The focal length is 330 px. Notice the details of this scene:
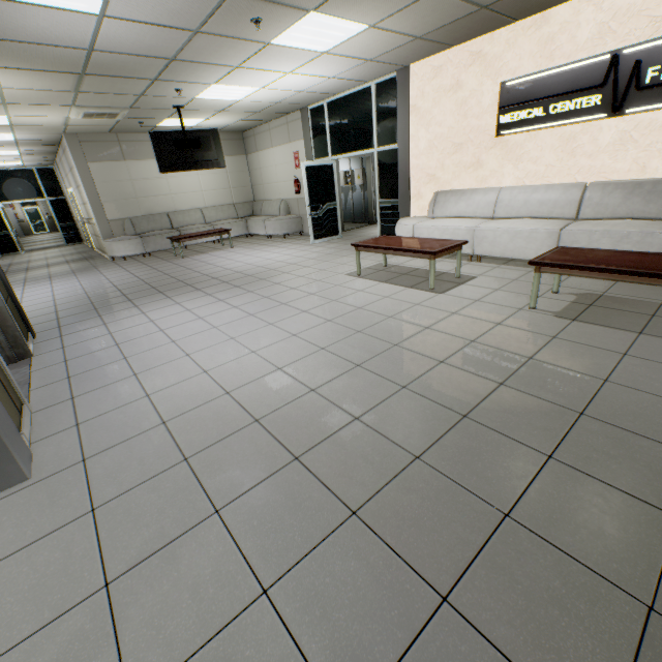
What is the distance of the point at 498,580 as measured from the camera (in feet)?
4.26

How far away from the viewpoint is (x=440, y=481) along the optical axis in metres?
1.74

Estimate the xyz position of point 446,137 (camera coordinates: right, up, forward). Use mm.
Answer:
(2125, 3573, 6098)

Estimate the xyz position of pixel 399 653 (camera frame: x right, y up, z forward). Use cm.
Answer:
(24, -110, 113)

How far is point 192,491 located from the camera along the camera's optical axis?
1840 millimetres

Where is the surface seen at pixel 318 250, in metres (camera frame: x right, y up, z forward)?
(-0.31, 1.93, 7.96)

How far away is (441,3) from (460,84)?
6.14ft

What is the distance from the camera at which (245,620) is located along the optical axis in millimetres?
1266

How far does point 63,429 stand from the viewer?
2.48 metres

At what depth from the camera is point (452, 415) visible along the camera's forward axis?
7.20 feet

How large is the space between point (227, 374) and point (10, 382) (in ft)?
5.34

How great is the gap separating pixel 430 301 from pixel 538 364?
1678 millimetres

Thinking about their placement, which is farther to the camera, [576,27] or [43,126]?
[43,126]

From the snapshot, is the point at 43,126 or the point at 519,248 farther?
the point at 43,126

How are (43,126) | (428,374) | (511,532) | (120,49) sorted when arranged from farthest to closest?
(43,126) → (120,49) → (428,374) → (511,532)

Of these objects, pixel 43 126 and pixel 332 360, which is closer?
pixel 332 360

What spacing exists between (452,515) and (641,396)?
65.0 inches

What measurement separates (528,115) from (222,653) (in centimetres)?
674

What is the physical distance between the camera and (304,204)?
10031 millimetres

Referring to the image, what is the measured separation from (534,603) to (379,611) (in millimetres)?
572

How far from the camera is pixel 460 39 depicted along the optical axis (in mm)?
5184

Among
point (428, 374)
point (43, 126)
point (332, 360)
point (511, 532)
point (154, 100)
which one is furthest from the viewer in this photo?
point (43, 126)

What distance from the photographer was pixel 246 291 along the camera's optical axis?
539 centimetres
